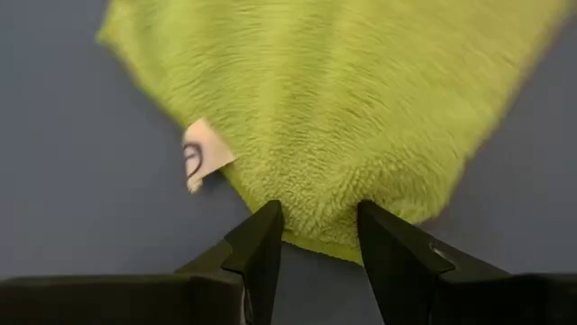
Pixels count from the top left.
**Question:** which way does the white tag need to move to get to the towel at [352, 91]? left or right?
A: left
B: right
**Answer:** B: right

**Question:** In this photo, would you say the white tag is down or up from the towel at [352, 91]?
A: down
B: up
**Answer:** A: down

